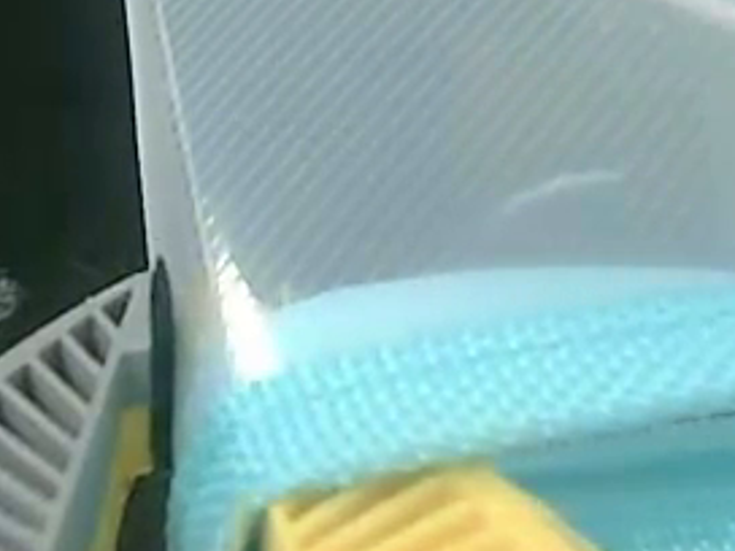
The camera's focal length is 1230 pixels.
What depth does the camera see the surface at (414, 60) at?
About 17.4 cm.

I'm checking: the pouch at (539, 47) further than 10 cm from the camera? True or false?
True.

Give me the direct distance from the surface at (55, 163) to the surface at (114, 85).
About 2.0 cm.

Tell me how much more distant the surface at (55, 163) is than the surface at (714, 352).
About 13.6 cm.

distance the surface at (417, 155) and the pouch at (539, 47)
About 3.1 cm.

